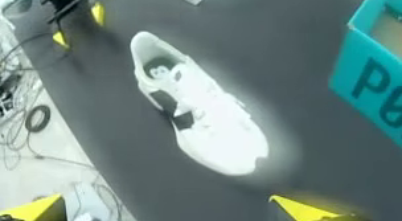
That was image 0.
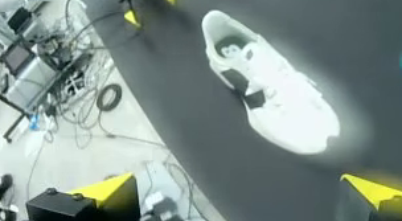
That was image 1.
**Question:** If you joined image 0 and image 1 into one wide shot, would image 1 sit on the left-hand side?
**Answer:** yes

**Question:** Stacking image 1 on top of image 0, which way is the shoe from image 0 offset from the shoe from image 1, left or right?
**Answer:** left

